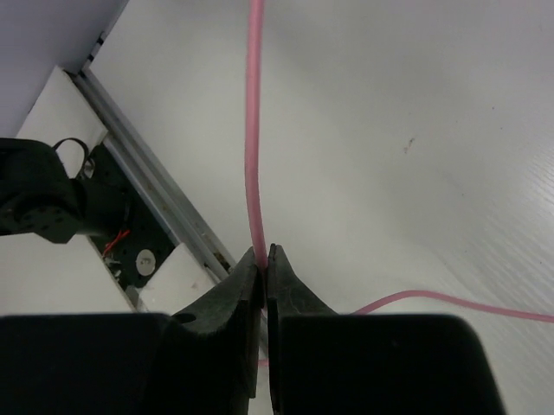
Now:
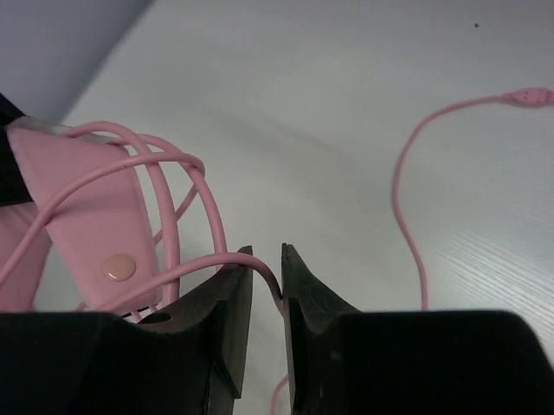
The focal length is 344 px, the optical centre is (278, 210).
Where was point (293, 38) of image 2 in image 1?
out of view
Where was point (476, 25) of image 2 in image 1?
out of view
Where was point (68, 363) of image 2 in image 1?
on the gripper
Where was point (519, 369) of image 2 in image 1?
on the gripper
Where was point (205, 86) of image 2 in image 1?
out of view
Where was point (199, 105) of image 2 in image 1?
out of view
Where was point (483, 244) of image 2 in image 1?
out of view
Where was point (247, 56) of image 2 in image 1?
out of view
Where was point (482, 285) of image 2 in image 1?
out of view
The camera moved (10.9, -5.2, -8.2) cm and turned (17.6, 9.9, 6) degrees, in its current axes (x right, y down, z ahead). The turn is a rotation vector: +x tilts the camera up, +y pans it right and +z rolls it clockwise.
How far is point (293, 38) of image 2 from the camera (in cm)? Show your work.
Same point in image 1: out of view, so can't triangulate
Estimated depth ≈ 44.7 cm
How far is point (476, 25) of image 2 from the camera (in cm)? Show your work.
Same point in image 1: out of view, so can't triangulate
Estimated depth ≈ 36.3 cm
